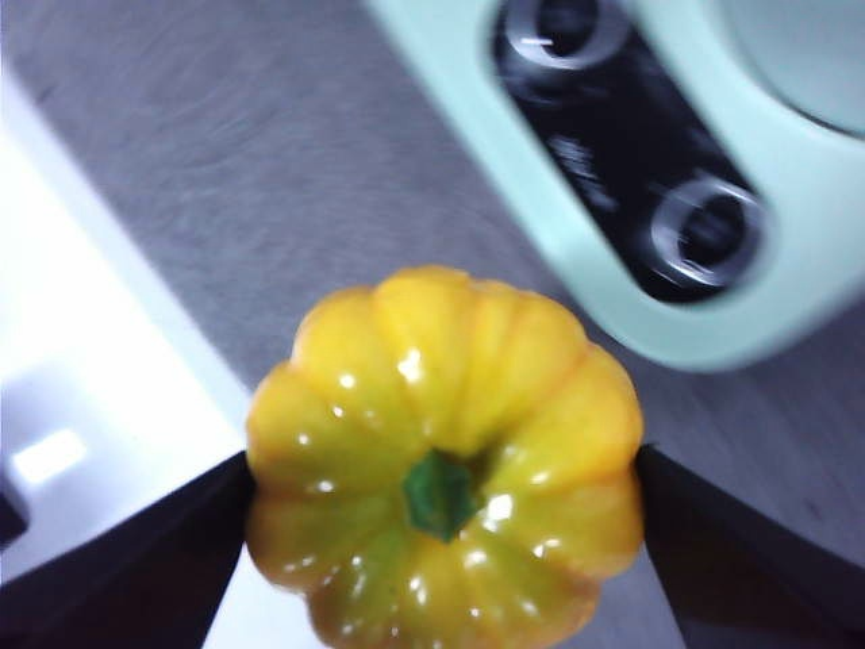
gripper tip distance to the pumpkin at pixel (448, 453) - 2.6 cm
